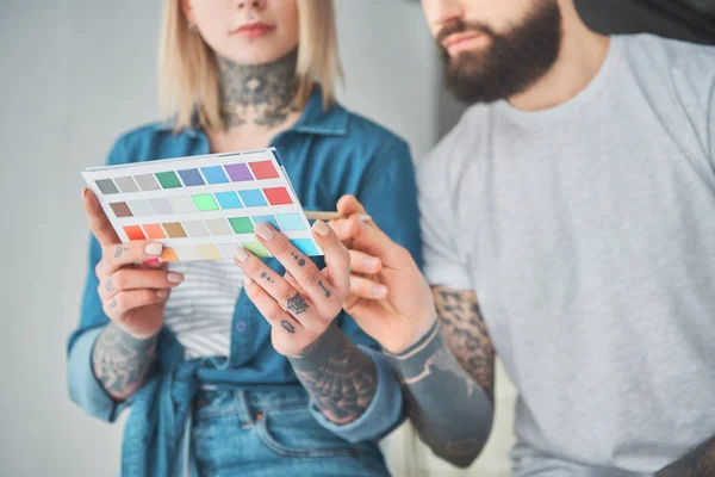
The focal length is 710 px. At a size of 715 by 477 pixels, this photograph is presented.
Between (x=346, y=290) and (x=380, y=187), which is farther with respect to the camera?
(x=380, y=187)

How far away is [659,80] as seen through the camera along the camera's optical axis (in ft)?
2.82

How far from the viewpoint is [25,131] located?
1077mm

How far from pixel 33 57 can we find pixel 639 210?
892 millimetres

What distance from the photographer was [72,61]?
109 cm

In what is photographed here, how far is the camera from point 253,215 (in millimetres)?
741

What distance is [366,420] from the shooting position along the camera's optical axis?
0.94 m

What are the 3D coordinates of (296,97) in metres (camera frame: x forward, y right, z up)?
(1.05, -0.09, 0.21)

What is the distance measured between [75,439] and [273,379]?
32 cm

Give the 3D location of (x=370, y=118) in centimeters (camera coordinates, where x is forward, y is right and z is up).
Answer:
(111, 2, 19)

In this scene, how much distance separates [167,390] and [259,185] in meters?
0.41

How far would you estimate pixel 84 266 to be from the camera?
110 centimetres

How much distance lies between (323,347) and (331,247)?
22cm

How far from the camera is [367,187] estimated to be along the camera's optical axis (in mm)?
1018

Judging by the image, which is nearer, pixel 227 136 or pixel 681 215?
pixel 681 215

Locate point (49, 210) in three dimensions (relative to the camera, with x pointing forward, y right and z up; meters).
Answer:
(1.08, -0.47, 0.04)

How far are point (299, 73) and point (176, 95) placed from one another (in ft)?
0.65

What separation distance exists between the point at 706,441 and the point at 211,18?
0.83 m

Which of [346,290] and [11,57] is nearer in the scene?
[346,290]

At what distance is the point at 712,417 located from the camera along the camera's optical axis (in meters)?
0.80

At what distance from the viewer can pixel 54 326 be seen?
1071mm
